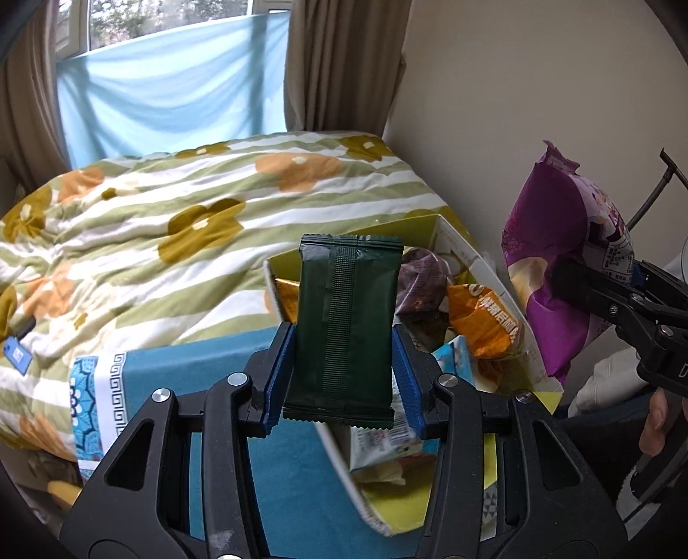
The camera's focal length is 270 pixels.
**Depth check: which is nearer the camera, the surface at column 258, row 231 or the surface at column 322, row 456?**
surface at column 322, row 456

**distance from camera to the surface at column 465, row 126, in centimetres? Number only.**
78.9

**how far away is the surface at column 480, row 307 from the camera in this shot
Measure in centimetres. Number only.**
24.4

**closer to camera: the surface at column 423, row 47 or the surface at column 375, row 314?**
surface at column 375, row 314

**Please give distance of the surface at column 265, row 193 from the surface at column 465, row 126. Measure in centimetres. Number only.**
74.0

